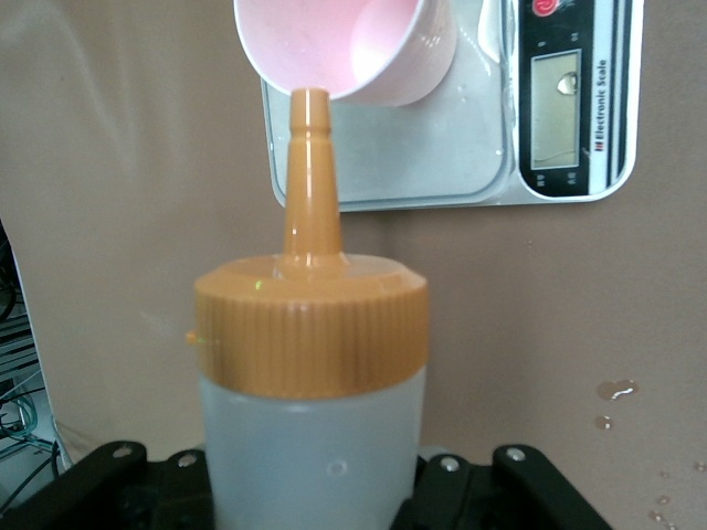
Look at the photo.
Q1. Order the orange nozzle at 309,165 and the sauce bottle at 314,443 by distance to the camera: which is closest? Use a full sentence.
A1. Comparing the orange nozzle at 309,165 with the sauce bottle at 314,443, the nearer to the camera is the sauce bottle.

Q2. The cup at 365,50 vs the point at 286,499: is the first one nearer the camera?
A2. No.

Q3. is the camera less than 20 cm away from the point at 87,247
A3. No.

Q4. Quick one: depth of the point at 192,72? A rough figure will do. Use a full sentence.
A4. The estimated depth of the point at 192,72 from the camera is 33 cm.

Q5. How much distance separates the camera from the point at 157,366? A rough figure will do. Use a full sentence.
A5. The estimated depth of the point at 157,366 from the camera is 43 cm.

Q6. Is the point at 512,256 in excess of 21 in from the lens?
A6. No.

